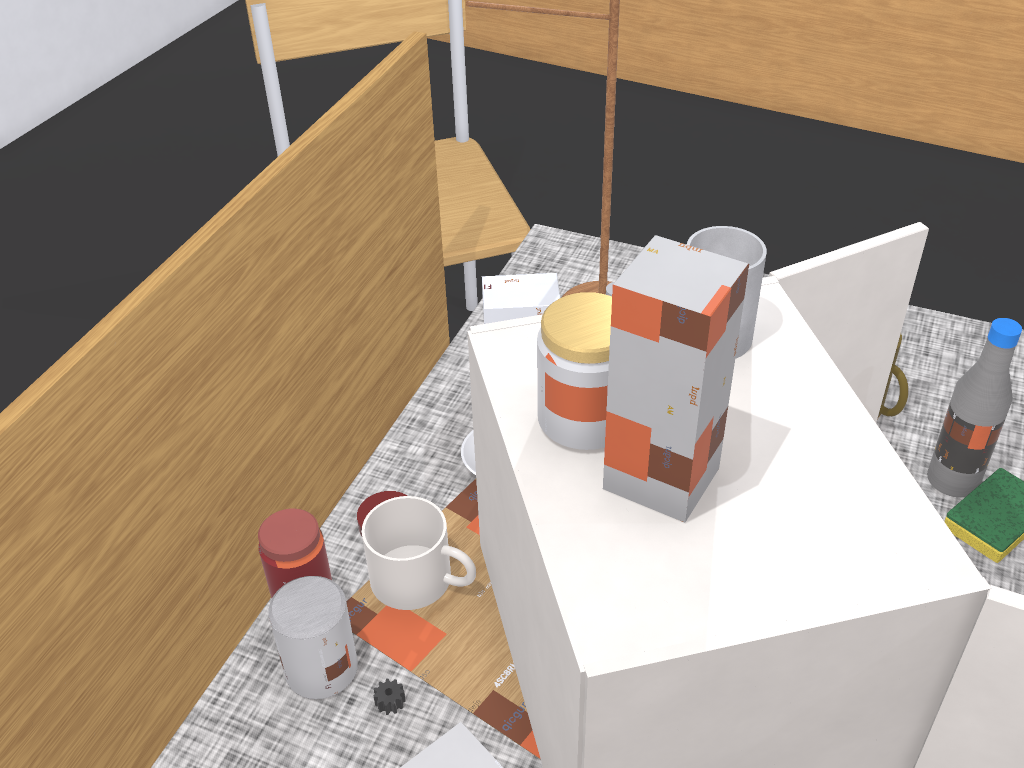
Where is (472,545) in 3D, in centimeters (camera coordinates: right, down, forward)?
(-4.4, 18.2, 127.0)

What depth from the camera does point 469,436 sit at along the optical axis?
1.37 m

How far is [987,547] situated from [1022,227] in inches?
77.83

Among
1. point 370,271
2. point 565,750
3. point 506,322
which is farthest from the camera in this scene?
point 370,271

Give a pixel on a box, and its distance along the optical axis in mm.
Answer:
(671, 373), 791 mm

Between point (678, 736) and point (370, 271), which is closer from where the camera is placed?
point (678, 736)

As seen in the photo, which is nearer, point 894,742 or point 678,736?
point 678,736

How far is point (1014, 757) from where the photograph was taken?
918 millimetres

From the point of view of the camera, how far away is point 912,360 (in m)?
1.49

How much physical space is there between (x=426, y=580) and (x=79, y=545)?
0.36 meters

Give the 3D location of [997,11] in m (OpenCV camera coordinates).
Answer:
(1.274, -0.978, 2.959)

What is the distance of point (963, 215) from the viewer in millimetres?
2986

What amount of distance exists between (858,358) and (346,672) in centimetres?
65.0

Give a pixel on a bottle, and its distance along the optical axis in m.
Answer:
(975, 415), 1.226 m

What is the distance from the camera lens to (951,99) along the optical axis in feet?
10.35

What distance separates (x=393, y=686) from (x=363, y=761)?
0.08 m

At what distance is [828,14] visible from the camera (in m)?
3.17

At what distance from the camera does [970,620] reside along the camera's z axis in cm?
85.0

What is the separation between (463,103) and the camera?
2359 mm
